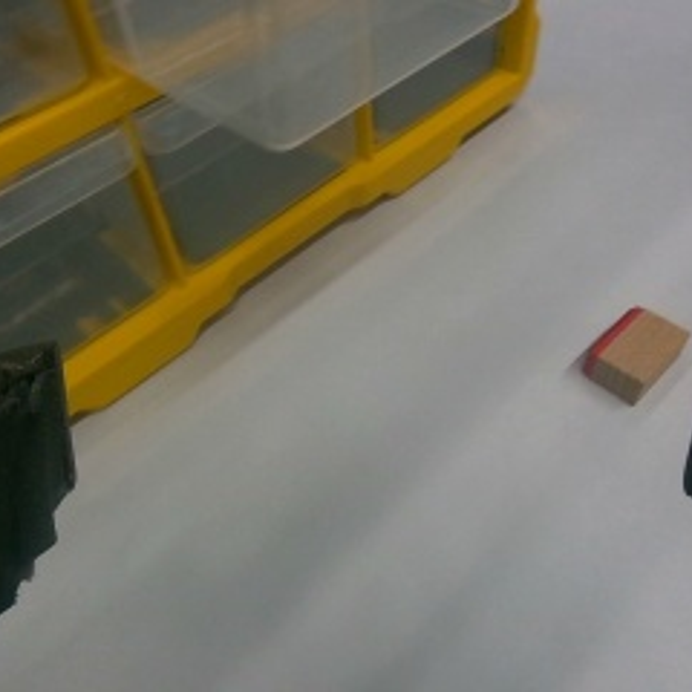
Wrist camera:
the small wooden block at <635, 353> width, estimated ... 1.0 inches
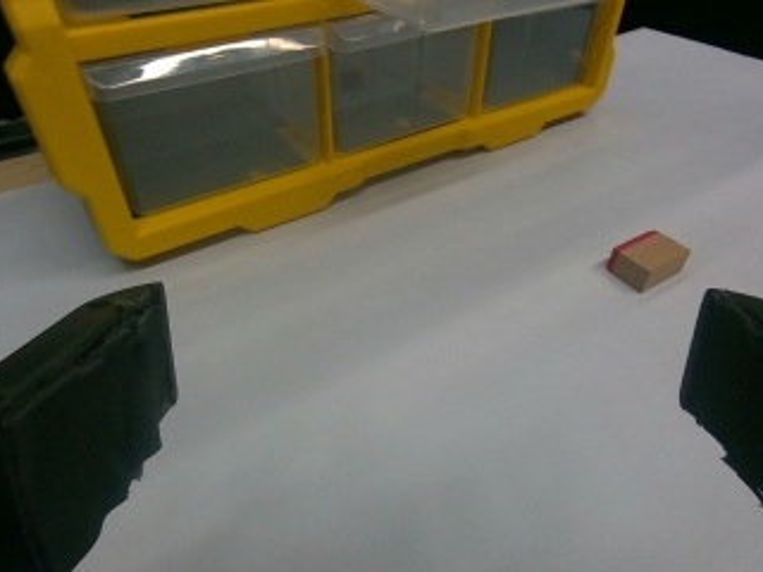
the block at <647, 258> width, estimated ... 1.1 inches
